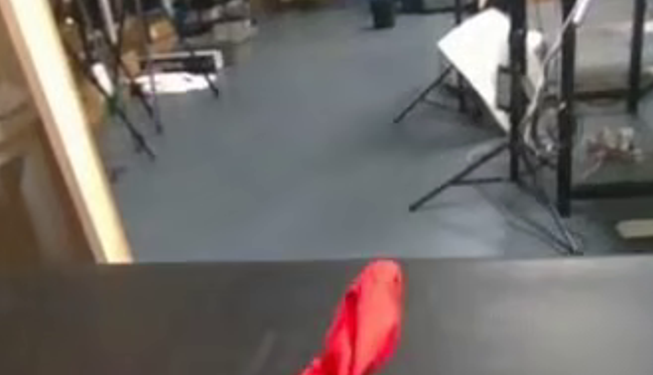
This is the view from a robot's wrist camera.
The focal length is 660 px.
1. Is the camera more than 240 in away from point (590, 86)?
no
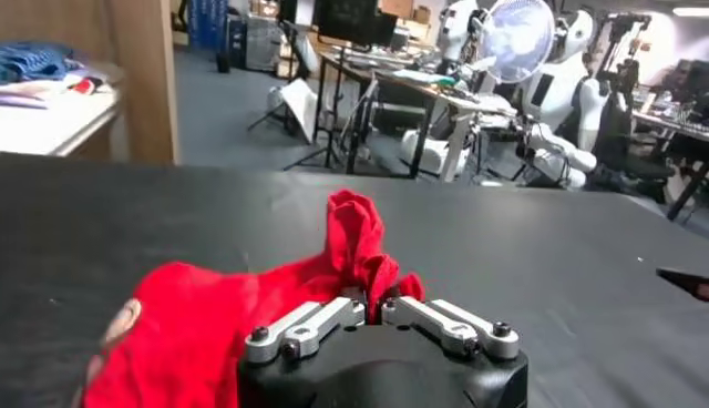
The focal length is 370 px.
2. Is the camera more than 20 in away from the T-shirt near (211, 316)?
no
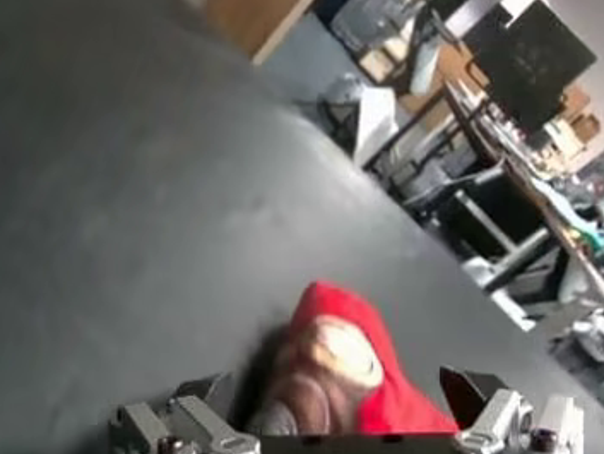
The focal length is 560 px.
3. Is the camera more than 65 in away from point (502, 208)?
yes
